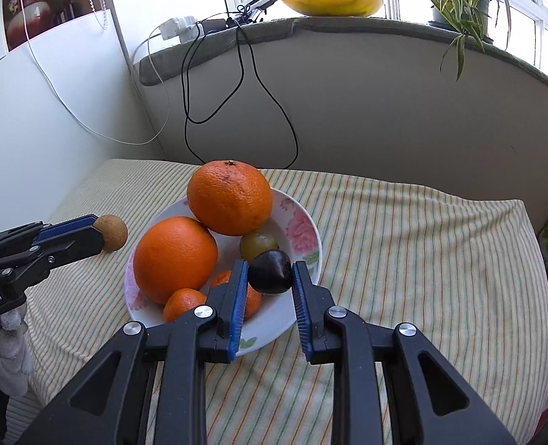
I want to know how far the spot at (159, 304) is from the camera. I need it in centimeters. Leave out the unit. 17.4
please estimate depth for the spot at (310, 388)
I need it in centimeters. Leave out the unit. 13.2
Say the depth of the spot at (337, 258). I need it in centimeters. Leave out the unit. 20.3
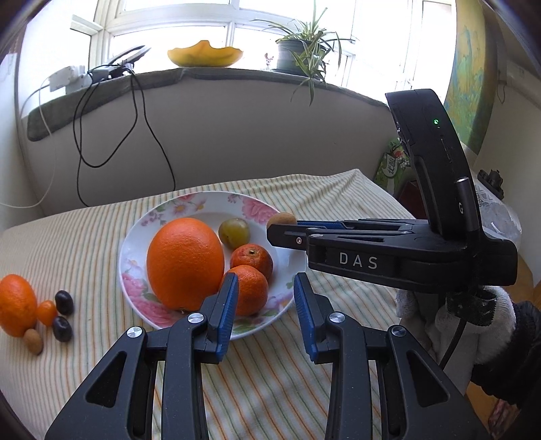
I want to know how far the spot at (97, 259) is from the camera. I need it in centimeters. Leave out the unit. 18.0
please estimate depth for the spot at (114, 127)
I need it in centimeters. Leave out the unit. 31.8
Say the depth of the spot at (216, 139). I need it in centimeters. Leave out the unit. 45.1
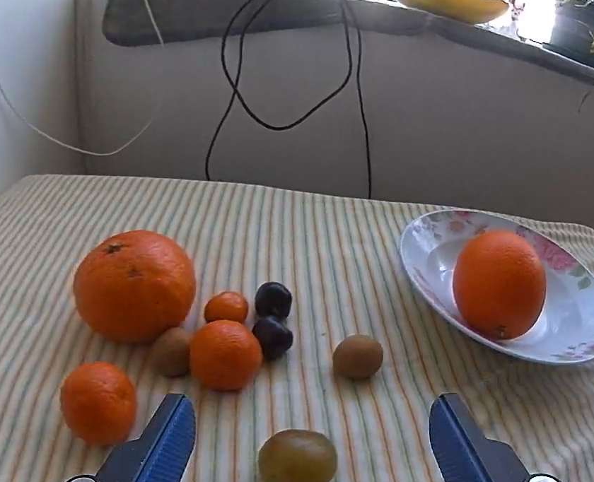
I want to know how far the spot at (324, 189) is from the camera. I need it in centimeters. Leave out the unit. 62.8
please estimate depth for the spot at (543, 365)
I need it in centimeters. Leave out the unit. 25.5
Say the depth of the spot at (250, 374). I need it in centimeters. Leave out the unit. 21.5
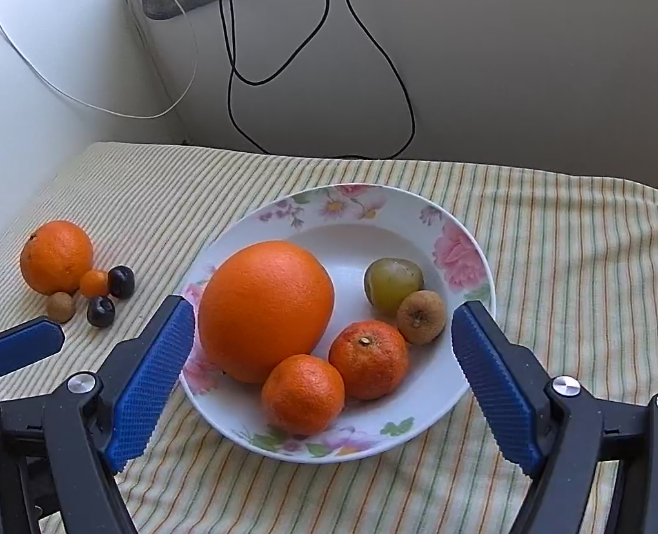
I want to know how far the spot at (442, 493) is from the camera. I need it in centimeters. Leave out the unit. 16.1
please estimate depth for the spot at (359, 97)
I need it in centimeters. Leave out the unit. 48.3
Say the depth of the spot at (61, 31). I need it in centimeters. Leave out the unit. 39.5
